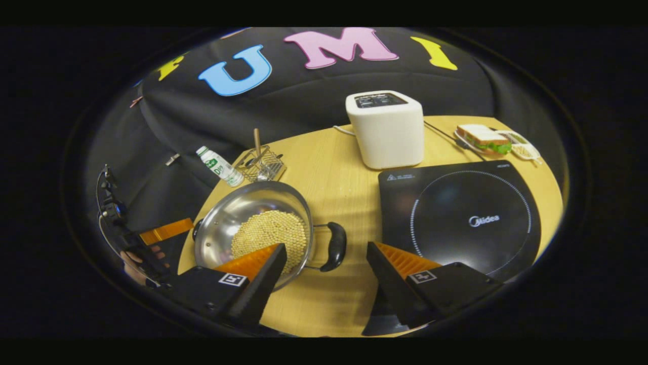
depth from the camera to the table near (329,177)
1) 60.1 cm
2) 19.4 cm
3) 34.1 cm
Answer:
3) 34.1 cm
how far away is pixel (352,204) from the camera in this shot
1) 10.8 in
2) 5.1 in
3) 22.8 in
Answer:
1) 10.8 in
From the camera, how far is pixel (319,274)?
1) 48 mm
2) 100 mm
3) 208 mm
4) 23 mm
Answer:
3) 208 mm
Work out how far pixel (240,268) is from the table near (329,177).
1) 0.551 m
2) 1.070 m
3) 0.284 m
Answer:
3) 0.284 m
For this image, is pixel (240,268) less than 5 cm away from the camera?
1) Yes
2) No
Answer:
2) No
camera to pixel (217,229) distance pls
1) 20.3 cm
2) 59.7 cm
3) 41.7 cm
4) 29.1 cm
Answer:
4) 29.1 cm
